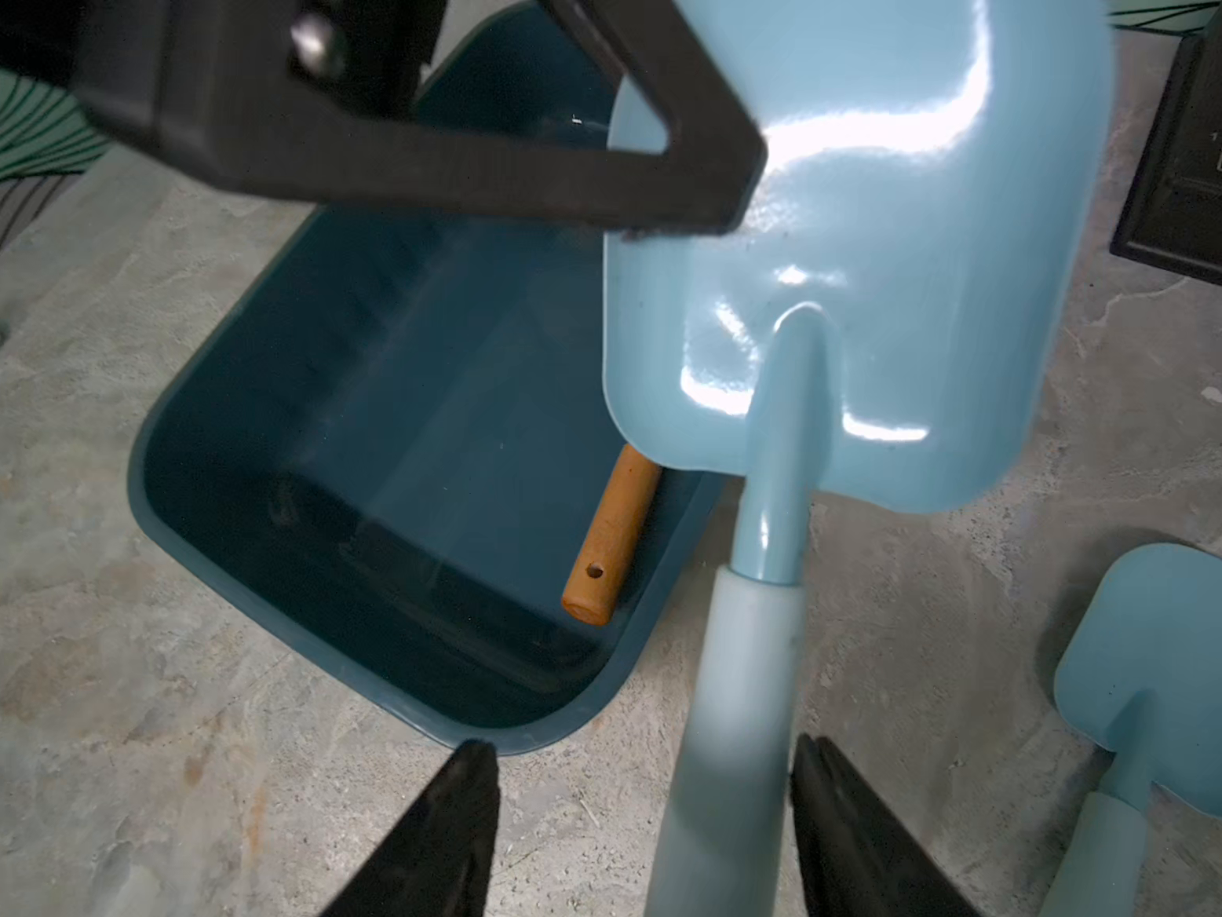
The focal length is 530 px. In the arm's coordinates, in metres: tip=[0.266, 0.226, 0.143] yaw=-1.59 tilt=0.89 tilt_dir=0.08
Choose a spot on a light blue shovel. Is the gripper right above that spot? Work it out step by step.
Light blue shovel: at (844, 245)
Going straight down, the gripper lands at: (672, 742)
Offset right in the picture ≈ 0.041 m
Offset up in the picture ≈ 0.080 m
Picture right, in the arm's axes = (cos(yaw), sin(yaw)) = (cos(-1.59), sin(-1.59)) = (-0.019, -1.000)
Picture up, in the arm's axes = (-sin(yaw), cos(yaw)) = (1.000, -0.019)
Move = offset right × picture right + offset up × picture up = 0.041 × (-0.019, -1.000) + 0.080 × (1.000, -0.019) = (0.079, -0.043) m
Target = tip + move = (0.266, 0.226) + (0.079, -0.043) = (0.345, 0.183) m
Distance to move = √(0.079² + (-0.043)²) = 0.090 m
Lined up (within 0.02 m)? 0.090 ≥ 0.02, so no
